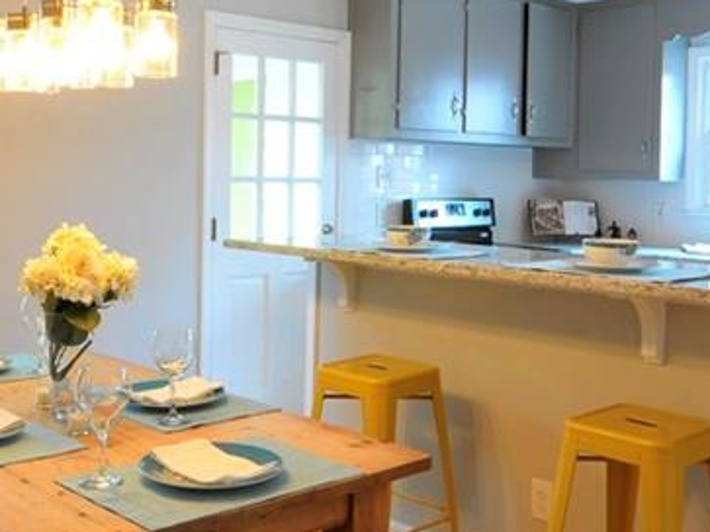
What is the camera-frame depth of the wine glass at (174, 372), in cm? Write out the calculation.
Edge pixels: (174, 326), (174, 423)
Real size across the view ≈ 22.4 cm
Apparent size = 423 - 326 = 97 px
Focal length ≈ 890 px
Depth = focal length · real size / apparent size = 890 · 22.4 / 97 = 205.5 cm
